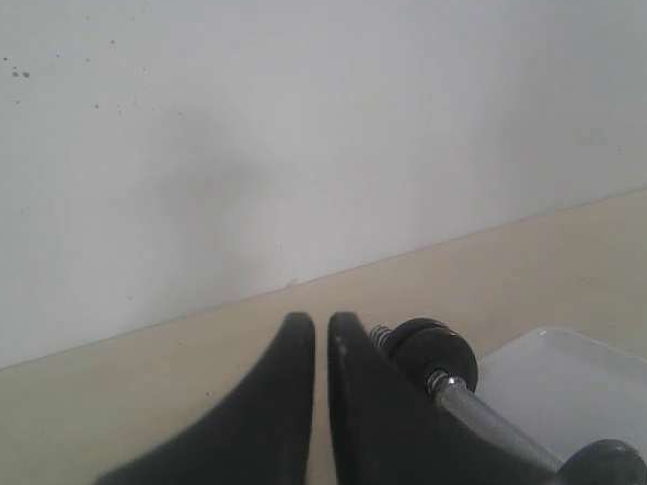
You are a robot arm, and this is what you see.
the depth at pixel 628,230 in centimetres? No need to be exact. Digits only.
85
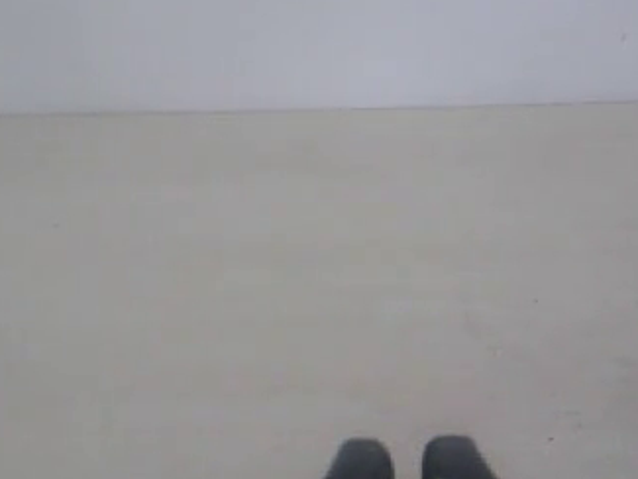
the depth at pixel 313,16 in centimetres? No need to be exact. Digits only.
65
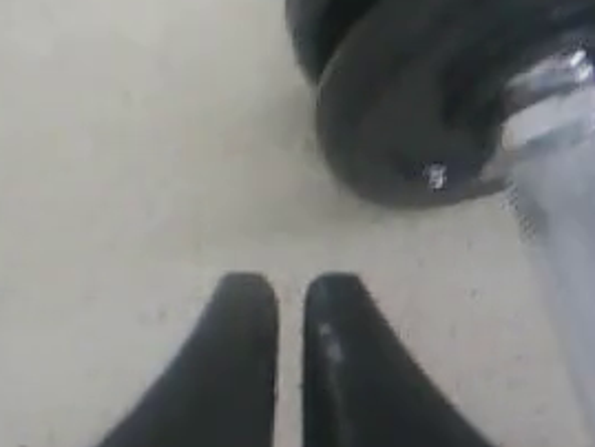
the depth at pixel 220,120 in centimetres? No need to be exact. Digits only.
25
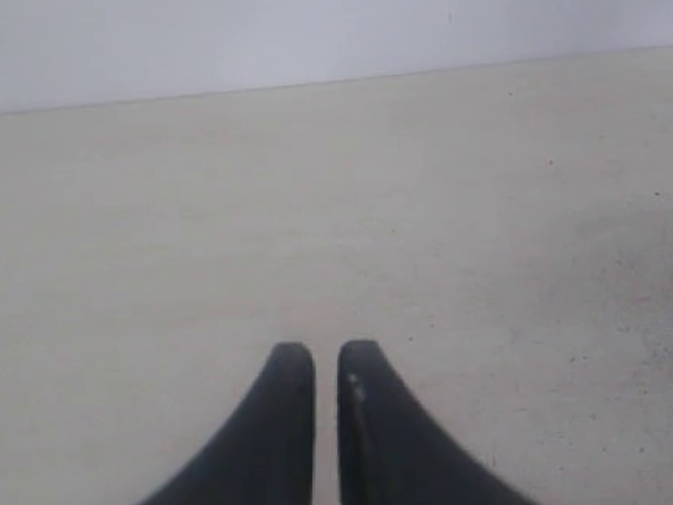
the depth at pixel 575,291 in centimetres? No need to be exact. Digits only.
41
